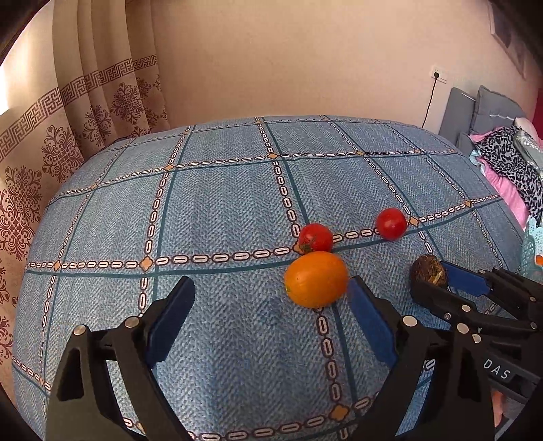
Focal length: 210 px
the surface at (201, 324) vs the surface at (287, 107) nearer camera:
The surface at (201, 324)
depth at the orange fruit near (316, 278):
11.9 cm
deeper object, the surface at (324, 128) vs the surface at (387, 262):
The surface at (324, 128)
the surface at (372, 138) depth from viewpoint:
30.2 cm
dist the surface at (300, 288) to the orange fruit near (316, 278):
1.1 cm
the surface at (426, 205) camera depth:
19.5 cm
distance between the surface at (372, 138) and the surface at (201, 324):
35.2 cm
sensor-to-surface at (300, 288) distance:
12.0 cm
